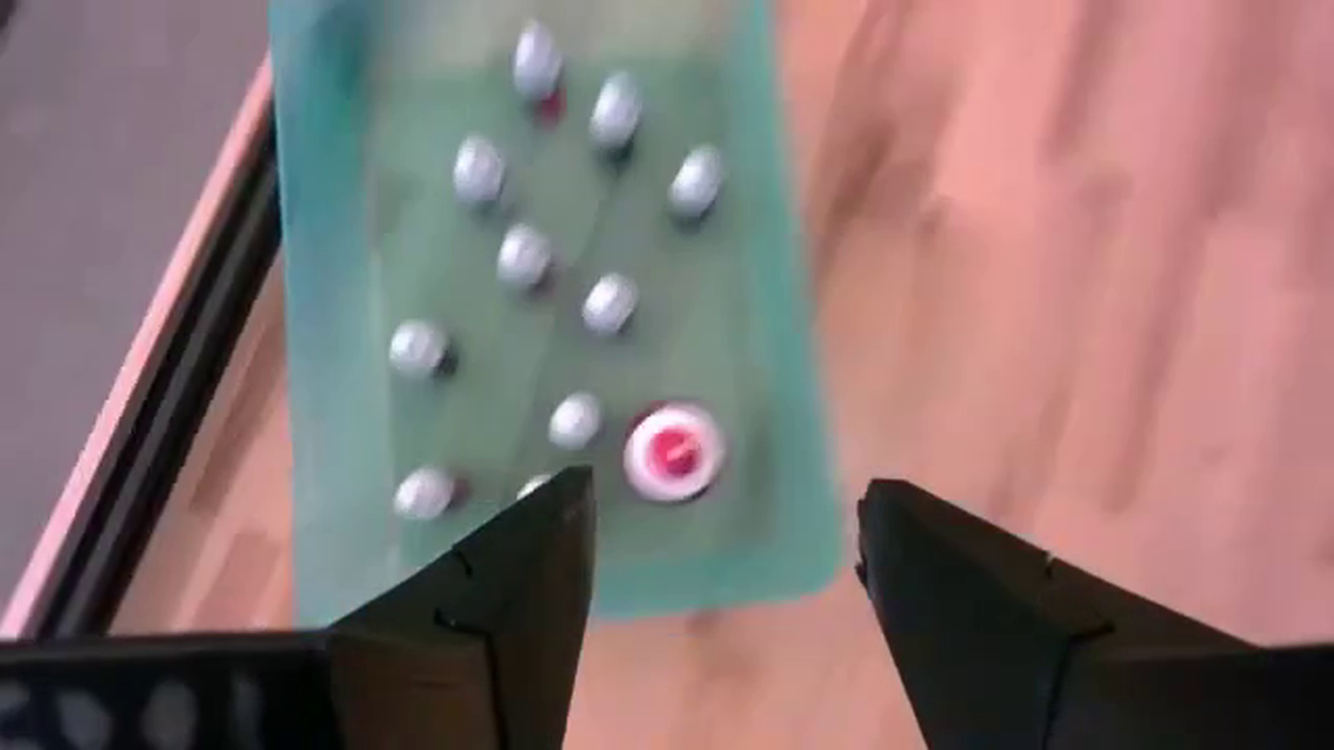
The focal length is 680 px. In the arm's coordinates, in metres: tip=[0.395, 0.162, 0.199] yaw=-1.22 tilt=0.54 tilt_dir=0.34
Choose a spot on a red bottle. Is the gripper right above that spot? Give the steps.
Red bottle: at (676, 451)
Where the gripper would land: (694, 506)
Gap right in the image ≈ -0.008 m
Gap up in the image ≈ 0.015 m
Image right, in the arm's axes = (cos(yaw), sin(yaw)) = (cos(-1.22), sin(-1.22)) = (0.344, -0.939)
Image up, in the arm's axes = (-sin(yaw), cos(yaw)) = (0.939, 0.344)
Move = gap right × image right + gap up × image up = -0.008 × (0.344, -0.939) + 0.015 × (0.939, 0.344) = (0.011, 0.013) m
Goal = tip + move = (0.395, 0.162) + (0.011, 0.013) = (0.406, 0.175) m
Distance to move = √(0.011² + 0.013²) = 0.017 m
Lined up (within 0.02 m)? 0.017 < 0.02, so yes
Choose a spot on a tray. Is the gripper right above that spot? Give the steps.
Tray: at (334, 313)
Where the gripper would land: (694, 506)
Gap right in the image ≈ -0.142 m
Gap up in the image ≈ 0.074 m
Image right, in the arm's axes = (cos(yaw), sin(yaw)) = (cos(-1.22), sin(-1.22)) = (0.344, -0.939)
Image up, in the arm's axes = (-sin(yaw), cos(yaw)) = (0.939, 0.344)
Move = gap right × image right + gap up × image up = -0.142 × (0.344, -0.939) + 0.074 × (0.939, 0.344) = (0.021, 0.159) m
Goal = tip + move = (0.395, 0.162) + (0.021, 0.159) = (0.416, 0.321) m
Distance to move = √(0.021² + 0.159²) = 0.160 m
Lined up (within 0.02 m)? 0.160 ≥ 0.02, so no
